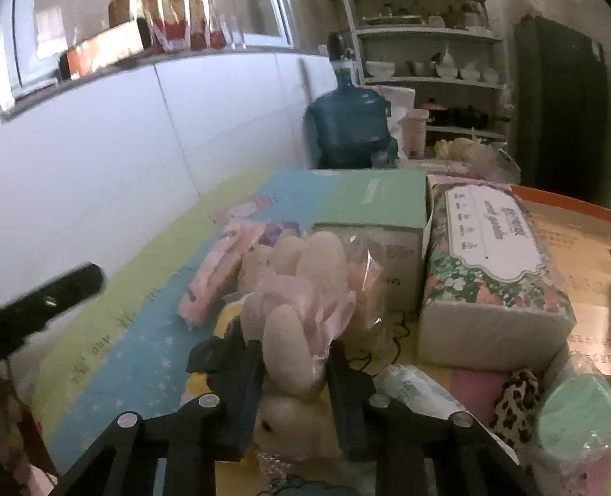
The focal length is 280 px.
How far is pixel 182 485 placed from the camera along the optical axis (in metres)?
0.04

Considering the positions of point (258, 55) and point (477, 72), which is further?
point (477, 72)

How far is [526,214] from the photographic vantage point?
0.483ft

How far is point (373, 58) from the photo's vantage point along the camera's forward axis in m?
1.64

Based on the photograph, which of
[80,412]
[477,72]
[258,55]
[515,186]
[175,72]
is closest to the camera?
[80,412]

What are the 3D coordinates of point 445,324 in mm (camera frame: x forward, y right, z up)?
(113, 66, -34)

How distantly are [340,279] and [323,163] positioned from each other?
0.93 m

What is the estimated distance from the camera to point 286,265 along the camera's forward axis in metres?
0.12

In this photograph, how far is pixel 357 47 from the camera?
1.39 meters

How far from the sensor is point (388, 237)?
5.62 inches

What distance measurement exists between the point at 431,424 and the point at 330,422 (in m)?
0.04

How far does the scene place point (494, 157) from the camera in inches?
31.54

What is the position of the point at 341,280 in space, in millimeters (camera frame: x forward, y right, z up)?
(114, 15, -14)

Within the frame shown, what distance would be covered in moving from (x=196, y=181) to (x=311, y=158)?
550 millimetres

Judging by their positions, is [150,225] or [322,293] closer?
[322,293]

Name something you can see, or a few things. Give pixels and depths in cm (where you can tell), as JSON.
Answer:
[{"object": "mint box", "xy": [374, 208], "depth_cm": 15.7}, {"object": "colourful quilt", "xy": [125, 329], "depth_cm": 20.9}, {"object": "green roll", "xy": [580, 409]}, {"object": "orange-rimmed tray", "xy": [593, 248]}, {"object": "cream plush bunny", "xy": [299, 342], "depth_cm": 9.3}, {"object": "floral tissue pack", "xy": [486, 266], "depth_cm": 11.3}]

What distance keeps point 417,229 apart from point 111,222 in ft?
1.19

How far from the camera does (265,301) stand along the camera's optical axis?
0.11m
